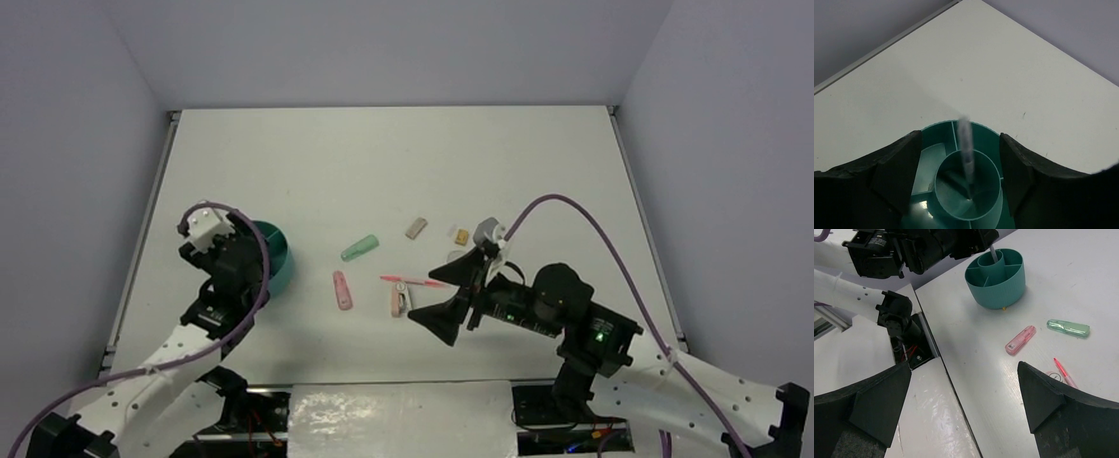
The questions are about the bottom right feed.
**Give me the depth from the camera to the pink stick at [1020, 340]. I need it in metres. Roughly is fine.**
0.42 m.

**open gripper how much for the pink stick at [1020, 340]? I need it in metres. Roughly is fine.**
0.03 m.

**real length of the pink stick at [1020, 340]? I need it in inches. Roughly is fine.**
3 in.

